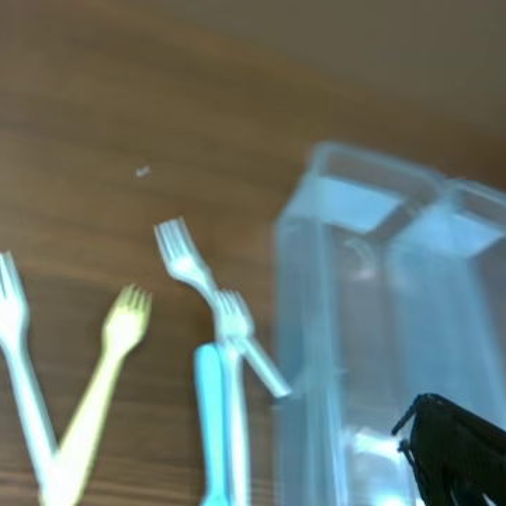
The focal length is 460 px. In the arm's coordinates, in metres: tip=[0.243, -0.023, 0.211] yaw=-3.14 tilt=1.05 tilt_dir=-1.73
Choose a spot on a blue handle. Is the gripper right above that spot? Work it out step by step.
Blue handle: at (207, 359)
Where the gripper would land: (90, 499)
Offset right in the image ≈ 0.073 m
Offset up in the image ≈ 0.097 m
Image right, in the arm's axes = (cos(yaw), sin(yaw)) = (cos(-3.14), sin(-3.14)) = (-1.000, -0.002)
Image up, in the arm's axes = (-sin(yaw), cos(yaw)) = (0.002, -1.000)
Move = offset right * image right + offset up * image up = 0.073 * (-1.000, -0.002) + 0.097 * (0.002, -1.000) = (-0.073, -0.097) m
New position = tip + move = (0.243, -0.023) + (-0.073, -0.097) = (0.170, -0.120) m
Distance to move = sqrt((-0.073)^2 + (-0.097)^2) = 0.121 m
Lined up (within 0.02 m)? 0.121 >= 0.02, so no
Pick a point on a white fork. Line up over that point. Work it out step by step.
White fork: at (2, 301)
Where the gripper would land: (90, 499)
Offset right in the image ≈ -0.077 m
Offset up in the image ≈ 0.118 m
Image right, in the arm's axes = (cos(yaw), sin(yaw)) = (cos(-3.14), sin(-3.14)) = (-1.000, -0.002)
Image up, in the arm's axes = (-sin(yaw), cos(yaw)) = (0.002, -1.000)
Move = offset right * image right + offset up * image up = -0.077 * (-1.000, -0.002) + 0.118 * (0.002, -1.000) = (0.077, -0.118) m
New position = tip + move = (0.243, -0.023) + (0.077, -0.118) = (0.320, -0.141) m
Distance to move = sqrt(0.077^2 + (-0.118)^2) = 0.141 m
Lined up to begin with (within 0.02 m)? 0.141 >= 0.02, so no
